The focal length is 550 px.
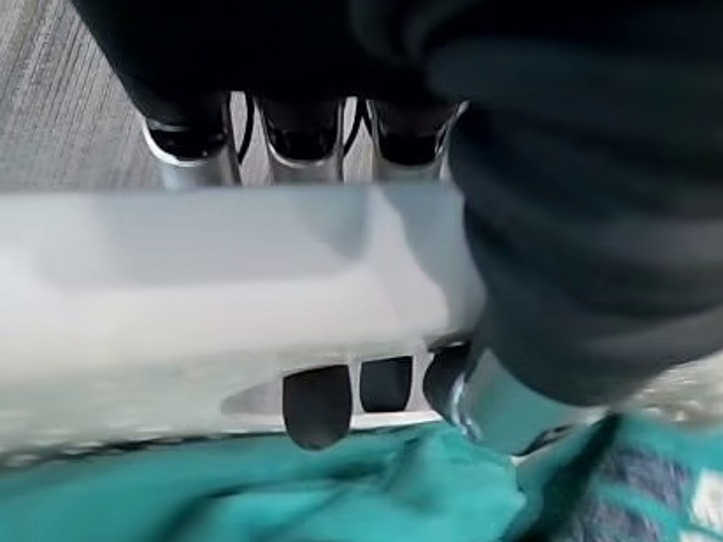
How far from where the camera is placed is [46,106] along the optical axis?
0.666 meters

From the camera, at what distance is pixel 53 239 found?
68 mm

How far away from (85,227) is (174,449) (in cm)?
10.7

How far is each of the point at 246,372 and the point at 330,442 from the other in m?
0.027

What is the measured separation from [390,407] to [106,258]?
7.5 cm

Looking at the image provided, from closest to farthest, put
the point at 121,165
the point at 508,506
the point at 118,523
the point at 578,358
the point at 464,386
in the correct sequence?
1. the point at 578,358
2. the point at 464,386
3. the point at 118,523
4. the point at 508,506
5. the point at 121,165

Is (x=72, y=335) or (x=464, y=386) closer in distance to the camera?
(x=72, y=335)

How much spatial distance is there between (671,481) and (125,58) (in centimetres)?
20.6

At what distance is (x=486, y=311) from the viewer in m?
0.076

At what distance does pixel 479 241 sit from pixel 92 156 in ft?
2.274

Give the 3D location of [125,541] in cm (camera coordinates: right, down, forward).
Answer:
(-6.5, 7.4, 14.2)

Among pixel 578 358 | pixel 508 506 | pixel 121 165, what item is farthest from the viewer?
pixel 121 165

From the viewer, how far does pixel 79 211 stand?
6.9cm

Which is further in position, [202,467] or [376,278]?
[202,467]

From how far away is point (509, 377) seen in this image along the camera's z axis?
0.080 metres

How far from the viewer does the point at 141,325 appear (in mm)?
71

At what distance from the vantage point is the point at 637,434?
198 millimetres

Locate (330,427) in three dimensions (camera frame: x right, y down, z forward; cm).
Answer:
(-0.6, 3.2, 10.7)

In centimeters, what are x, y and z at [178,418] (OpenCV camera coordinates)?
(-4.5, 3.6, 13.2)

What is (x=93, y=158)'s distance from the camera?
2.195ft

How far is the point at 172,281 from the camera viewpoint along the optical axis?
0.071 metres

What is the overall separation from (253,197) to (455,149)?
0.088 feet

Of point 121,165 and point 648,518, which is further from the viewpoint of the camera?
point 121,165
